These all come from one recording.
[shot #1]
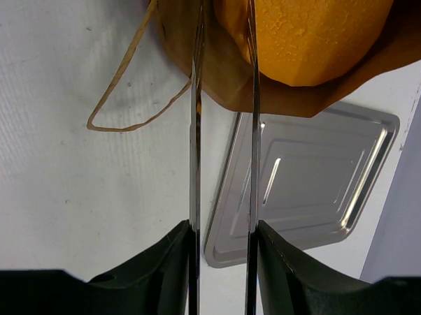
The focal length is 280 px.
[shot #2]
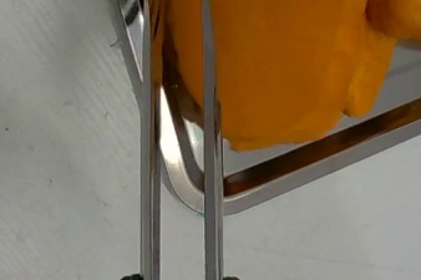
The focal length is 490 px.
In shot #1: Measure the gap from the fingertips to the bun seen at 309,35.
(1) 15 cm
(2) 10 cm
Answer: (1) 15 cm
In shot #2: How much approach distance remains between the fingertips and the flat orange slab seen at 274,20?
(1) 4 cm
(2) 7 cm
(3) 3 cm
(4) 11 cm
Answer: (4) 11 cm
